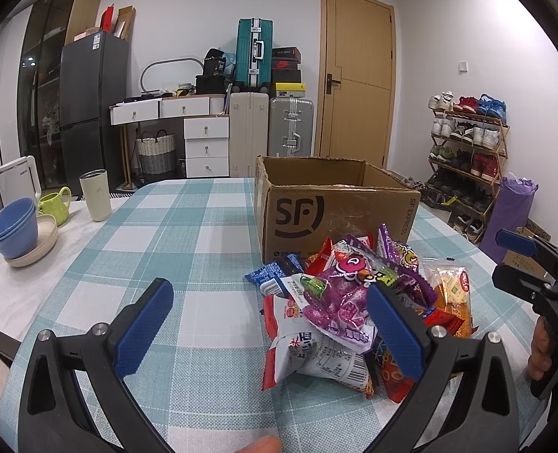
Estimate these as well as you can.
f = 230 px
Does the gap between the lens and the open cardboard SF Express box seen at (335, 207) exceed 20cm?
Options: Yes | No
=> Yes
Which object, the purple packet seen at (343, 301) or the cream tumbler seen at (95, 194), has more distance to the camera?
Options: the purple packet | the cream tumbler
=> the cream tumbler
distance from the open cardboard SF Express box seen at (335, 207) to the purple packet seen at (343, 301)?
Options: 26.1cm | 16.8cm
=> 16.8cm
